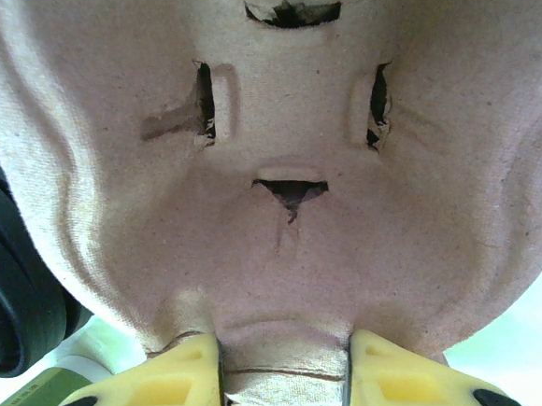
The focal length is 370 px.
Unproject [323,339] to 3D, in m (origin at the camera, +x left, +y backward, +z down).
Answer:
(-0.012, -0.083, 0.032)

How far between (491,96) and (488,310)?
47 mm

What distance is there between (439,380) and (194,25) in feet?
0.31

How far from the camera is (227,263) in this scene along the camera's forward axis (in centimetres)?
9.7

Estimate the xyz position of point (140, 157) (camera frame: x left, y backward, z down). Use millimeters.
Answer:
(30, -85, -11)

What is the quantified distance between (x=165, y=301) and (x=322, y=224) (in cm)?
4.7

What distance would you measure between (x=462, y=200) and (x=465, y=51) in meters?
0.03

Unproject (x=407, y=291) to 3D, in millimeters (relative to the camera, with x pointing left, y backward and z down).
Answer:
(-33, -86, 21)

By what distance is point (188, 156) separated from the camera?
0.10m

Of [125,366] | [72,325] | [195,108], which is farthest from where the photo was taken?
[125,366]

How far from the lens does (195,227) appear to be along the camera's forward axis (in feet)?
0.33

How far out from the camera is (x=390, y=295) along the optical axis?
0.09 meters

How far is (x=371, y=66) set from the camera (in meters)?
0.10

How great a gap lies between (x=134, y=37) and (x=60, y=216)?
40 millimetres

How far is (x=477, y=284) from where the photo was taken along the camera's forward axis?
0.08m

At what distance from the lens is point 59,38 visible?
0.06m

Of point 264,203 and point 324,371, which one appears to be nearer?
point 324,371

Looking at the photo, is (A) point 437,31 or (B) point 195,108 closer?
(A) point 437,31

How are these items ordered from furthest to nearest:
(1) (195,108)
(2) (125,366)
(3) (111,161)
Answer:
(2) (125,366)
(1) (195,108)
(3) (111,161)

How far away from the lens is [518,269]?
76 millimetres

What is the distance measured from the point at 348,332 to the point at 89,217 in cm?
6.3

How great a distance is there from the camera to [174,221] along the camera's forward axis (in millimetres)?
98

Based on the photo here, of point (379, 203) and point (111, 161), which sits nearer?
point (111, 161)
